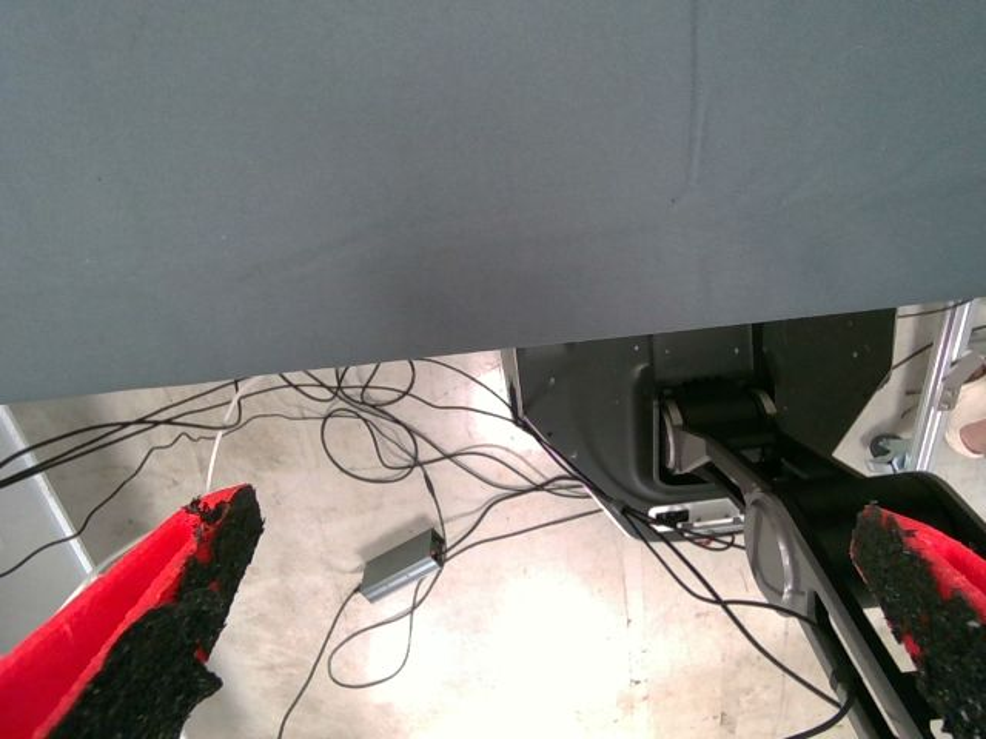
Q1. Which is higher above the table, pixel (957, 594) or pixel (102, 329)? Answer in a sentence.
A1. It's pixel (957, 594).

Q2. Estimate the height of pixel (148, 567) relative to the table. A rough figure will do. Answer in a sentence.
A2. It's 9 inches up.

